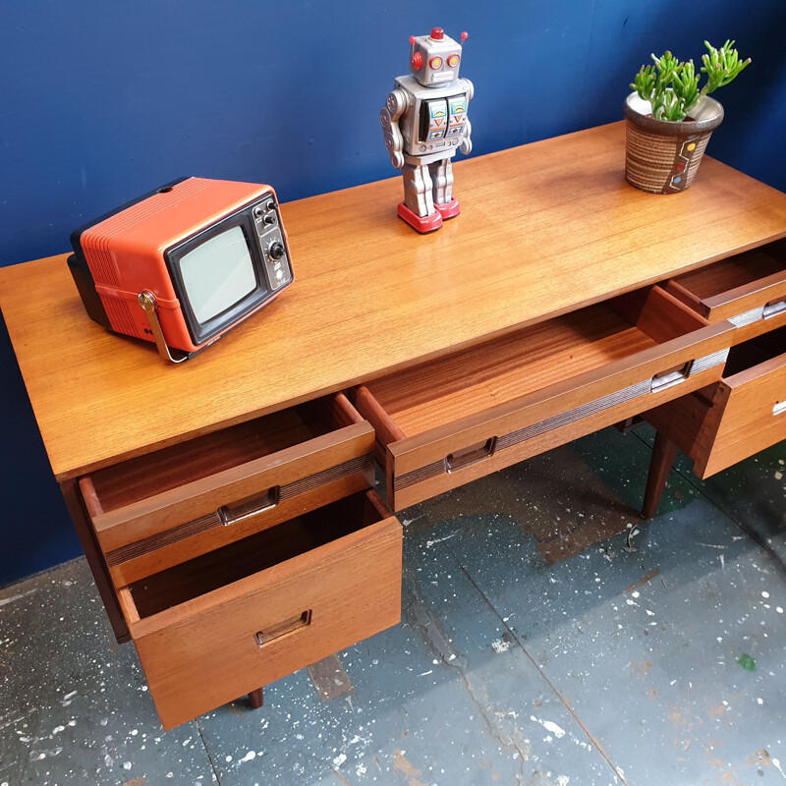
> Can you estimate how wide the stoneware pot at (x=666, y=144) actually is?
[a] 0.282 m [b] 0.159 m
[b]
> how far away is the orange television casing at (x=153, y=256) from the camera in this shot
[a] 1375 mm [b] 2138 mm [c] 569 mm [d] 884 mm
[a]
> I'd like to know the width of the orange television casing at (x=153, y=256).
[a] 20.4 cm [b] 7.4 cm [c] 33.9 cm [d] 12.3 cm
[a]
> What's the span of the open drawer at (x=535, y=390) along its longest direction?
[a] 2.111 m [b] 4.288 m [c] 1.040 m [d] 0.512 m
[d]
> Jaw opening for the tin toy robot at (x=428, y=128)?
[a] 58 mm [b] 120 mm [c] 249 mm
[b]
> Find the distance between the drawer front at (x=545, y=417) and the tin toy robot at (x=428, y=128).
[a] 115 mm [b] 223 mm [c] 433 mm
[c]
